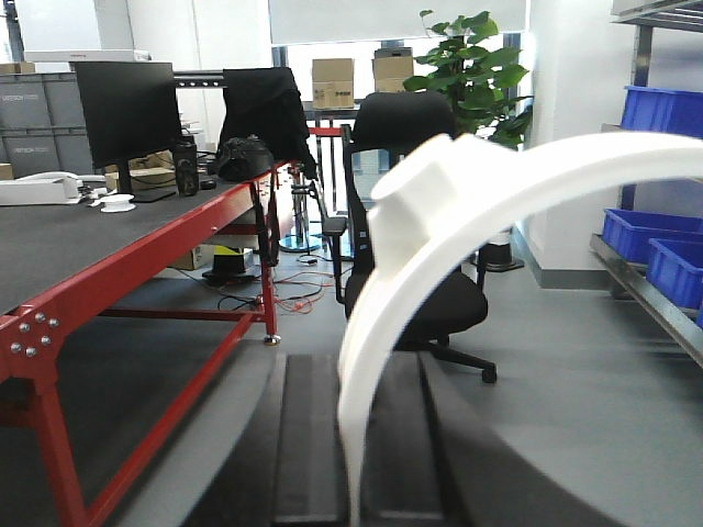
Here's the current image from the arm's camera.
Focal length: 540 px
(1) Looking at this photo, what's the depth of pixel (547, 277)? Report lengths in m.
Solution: 2.80m
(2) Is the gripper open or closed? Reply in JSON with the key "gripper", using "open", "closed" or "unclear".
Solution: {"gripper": "unclear"}
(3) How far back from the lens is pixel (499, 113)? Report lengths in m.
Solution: 3.00m
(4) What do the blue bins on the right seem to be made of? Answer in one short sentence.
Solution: They seem to be made of plastic.
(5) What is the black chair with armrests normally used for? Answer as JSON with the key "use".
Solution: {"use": "sitting at a desk or workbench"}
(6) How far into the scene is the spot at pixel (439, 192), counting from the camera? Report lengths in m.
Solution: 0.09m
